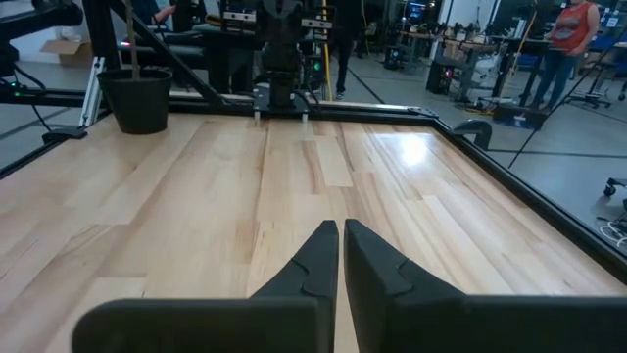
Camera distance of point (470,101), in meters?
4.858
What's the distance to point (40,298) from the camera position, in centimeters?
25.8
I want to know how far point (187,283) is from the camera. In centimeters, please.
28.5
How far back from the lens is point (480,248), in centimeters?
36.4
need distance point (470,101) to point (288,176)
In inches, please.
203.9
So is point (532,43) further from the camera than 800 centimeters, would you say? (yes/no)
No
